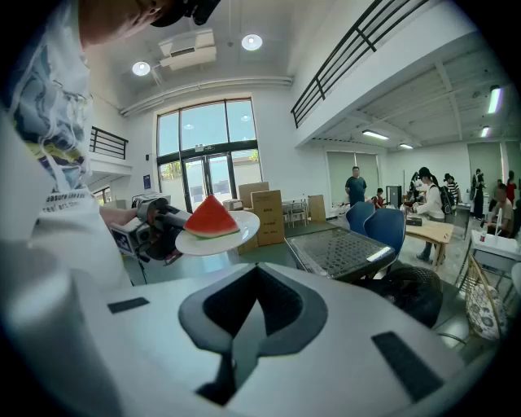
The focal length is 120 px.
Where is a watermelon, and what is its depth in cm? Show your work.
Position in the image: (212, 218)
Endpoints: (196, 209), (222, 235)
Apparent size = sqrt((222 - 196)^2 + (235 - 209)^2) = 37 px
Actual size ≈ 6.2 cm
Distance = focal length * actual size / apparent size = 120 * 6.2 / 37 = 20.1 cm
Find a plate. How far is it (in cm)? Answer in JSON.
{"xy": [243, 227], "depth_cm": 21.3}
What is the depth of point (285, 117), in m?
3.72
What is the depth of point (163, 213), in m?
0.22
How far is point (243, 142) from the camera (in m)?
3.89
